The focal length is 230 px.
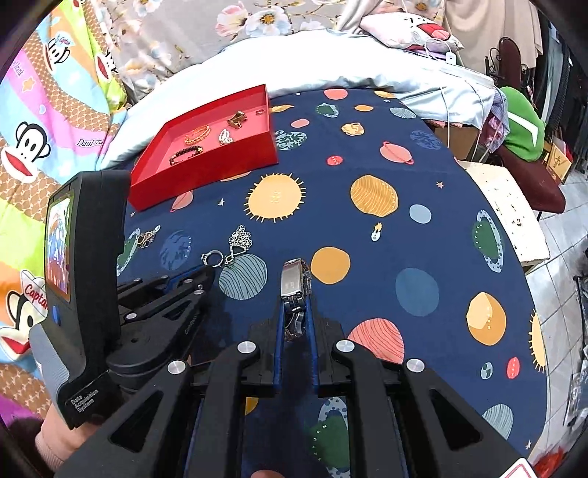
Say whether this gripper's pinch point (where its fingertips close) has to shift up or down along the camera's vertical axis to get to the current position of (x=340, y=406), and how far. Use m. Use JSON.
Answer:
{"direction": "down", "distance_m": 0.076}

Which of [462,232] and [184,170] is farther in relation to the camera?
[184,170]

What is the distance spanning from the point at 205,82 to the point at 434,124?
0.689 metres

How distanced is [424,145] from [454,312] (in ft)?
0.756

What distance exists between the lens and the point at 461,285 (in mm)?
157

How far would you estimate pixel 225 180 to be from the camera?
11.13 inches

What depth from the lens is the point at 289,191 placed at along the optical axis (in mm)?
249

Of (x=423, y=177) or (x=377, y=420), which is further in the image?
(x=423, y=177)

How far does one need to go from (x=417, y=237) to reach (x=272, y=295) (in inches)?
5.55

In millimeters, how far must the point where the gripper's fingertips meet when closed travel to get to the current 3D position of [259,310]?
65

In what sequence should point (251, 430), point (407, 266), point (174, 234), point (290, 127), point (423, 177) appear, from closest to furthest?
point (251, 430)
point (407, 266)
point (423, 177)
point (174, 234)
point (290, 127)

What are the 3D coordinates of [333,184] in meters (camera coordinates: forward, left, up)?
(0.242, -0.042, 0.070)

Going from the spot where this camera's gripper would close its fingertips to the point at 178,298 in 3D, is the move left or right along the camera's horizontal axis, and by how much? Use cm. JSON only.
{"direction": "left", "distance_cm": 7.3}

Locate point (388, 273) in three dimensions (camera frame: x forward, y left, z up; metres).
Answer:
(0.178, -0.078, -0.022)

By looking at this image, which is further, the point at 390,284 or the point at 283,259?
the point at 283,259

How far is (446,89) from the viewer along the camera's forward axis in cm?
35.4

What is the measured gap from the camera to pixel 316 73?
1.319 ft

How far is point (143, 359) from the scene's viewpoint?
0.071m

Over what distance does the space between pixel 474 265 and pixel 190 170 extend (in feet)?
1.109

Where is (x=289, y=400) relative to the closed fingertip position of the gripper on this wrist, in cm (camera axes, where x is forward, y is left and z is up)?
(1.1, 0.5, -7.5)

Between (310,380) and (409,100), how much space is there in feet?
1.787

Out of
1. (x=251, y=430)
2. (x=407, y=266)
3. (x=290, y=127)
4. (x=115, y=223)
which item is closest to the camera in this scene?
(x=115, y=223)

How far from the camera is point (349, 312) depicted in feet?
0.554

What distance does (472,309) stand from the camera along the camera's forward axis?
0.472 feet

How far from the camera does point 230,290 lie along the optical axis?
0.199 m

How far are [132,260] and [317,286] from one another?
0.247m

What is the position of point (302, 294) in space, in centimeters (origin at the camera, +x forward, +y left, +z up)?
(11.6, -0.4, -2.4)
